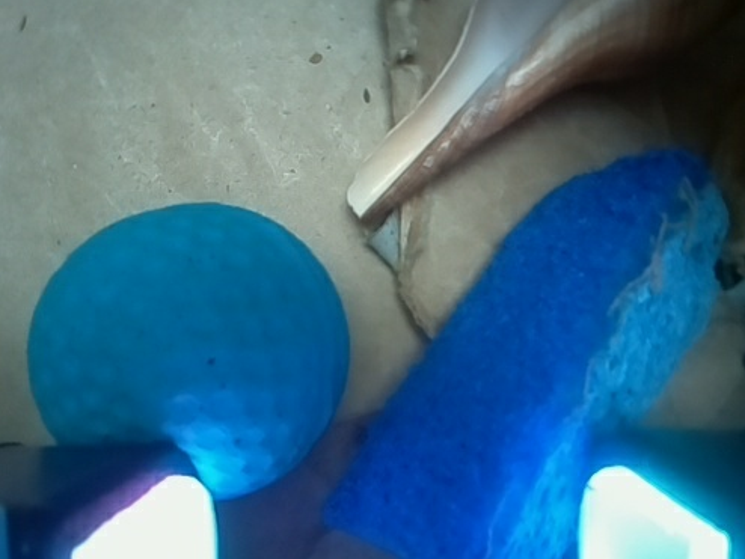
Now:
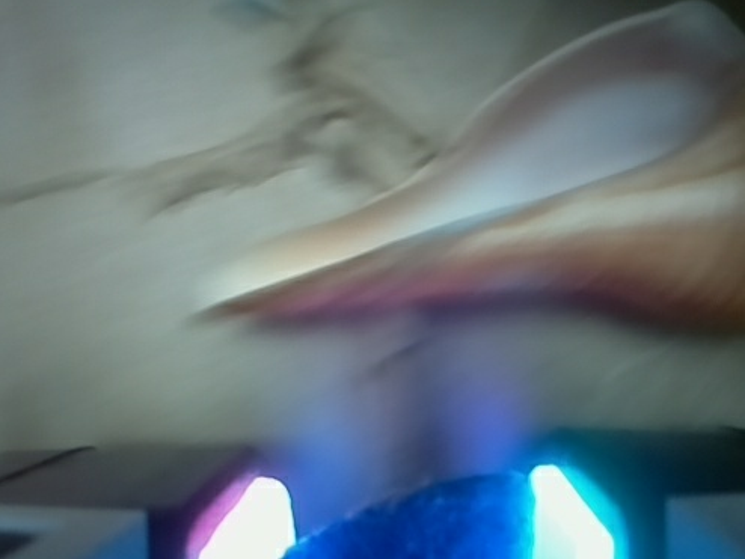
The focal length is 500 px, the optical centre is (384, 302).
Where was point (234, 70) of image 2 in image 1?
out of view
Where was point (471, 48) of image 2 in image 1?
out of view
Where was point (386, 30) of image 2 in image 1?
out of view
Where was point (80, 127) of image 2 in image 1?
out of view
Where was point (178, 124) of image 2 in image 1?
out of view
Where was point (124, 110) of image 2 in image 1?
out of view
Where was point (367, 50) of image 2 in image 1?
out of view
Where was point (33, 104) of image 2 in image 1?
out of view
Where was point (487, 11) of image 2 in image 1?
out of view
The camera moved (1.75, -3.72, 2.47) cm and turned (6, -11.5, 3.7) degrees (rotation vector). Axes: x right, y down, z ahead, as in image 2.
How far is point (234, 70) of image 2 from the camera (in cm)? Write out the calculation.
In image 1: out of view, so can't triangulate
Depth by eye ≈ 6.8 cm
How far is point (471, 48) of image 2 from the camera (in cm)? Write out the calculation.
In image 1: out of view, so can't triangulate
Depth by eye ≈ 6.7 cm
